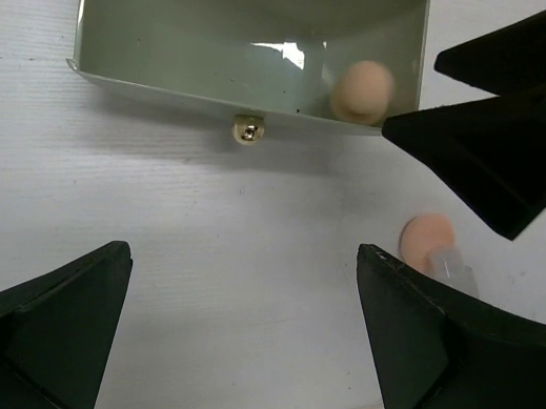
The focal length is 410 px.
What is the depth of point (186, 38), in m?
0.309
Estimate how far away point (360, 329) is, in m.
0.372
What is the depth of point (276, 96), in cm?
33.6
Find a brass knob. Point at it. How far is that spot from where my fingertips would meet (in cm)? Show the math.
Where the fingertips would meet: at (241, 252), depth ~ 14.9 cm
Brass knob: at (248, 127), depth ~ 26.9 cm
Forward = object depth - fingertip depth = 26.9 - 14.9 = 12.0 cm
Right of the fingertips ~ 0.1 cm
Down from the fingertips ~ -6.7 cm
Straight-line distance = sqrt(forward**2 + right**2 + down**2) = sqrt(12.0**2 + 0.1**2 + (-6.7)**2) = 13.7 cm
